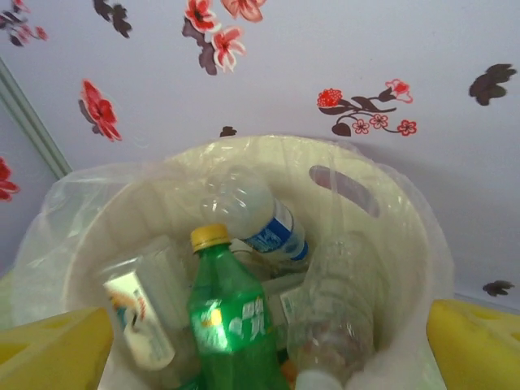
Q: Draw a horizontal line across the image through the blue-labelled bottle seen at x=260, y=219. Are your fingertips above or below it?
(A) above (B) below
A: B
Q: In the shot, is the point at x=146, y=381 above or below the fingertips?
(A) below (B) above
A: A
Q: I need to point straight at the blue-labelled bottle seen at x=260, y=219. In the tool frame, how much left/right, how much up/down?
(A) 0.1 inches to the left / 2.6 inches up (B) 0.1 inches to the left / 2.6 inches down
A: B
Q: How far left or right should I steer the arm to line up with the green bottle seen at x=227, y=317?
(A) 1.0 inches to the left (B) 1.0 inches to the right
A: A
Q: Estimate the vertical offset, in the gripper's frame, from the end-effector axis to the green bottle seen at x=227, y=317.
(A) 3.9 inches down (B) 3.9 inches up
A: A
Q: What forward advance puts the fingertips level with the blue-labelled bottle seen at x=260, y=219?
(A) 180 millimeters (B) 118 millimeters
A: A
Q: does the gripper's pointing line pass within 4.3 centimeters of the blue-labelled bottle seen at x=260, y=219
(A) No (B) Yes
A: A
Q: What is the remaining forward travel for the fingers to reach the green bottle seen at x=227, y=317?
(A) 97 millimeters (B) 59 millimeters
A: A
